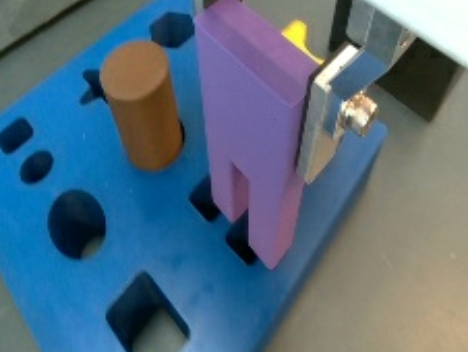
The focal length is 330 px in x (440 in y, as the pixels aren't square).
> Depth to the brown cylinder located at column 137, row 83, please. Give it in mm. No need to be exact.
187mm
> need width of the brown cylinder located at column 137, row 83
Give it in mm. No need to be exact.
38mm
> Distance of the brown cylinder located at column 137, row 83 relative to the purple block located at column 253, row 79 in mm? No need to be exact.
93mm
